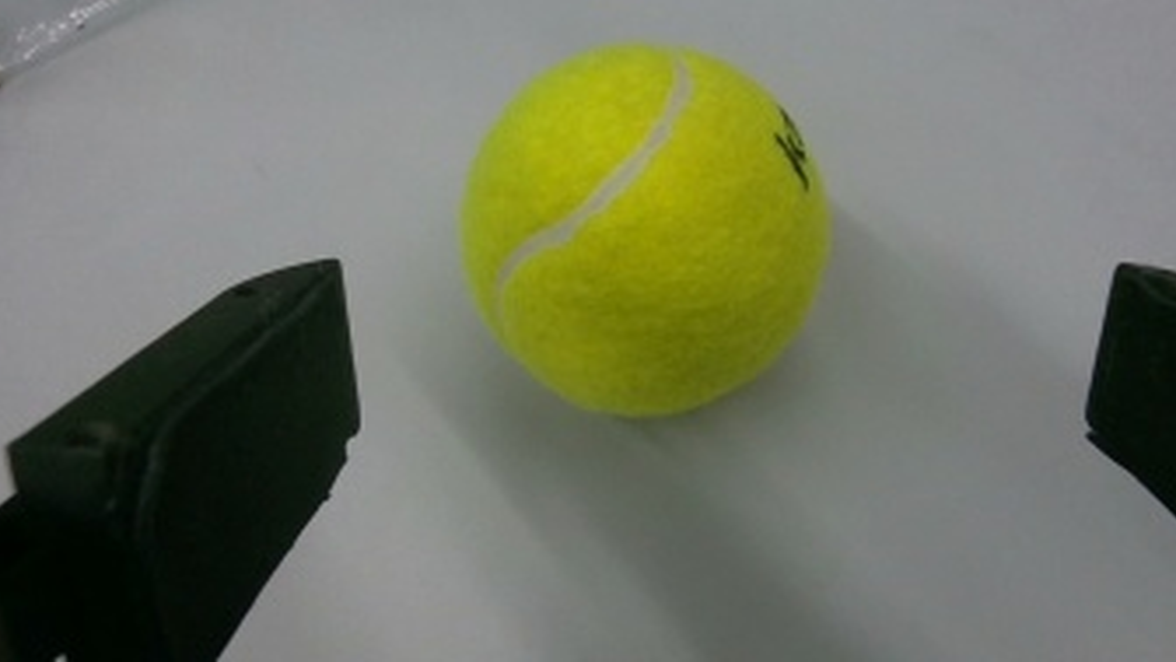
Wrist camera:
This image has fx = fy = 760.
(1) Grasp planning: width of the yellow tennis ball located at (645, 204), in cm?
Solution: It measures about 6.0 cm.
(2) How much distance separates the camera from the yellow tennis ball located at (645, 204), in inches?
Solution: Close to 4.3 in.
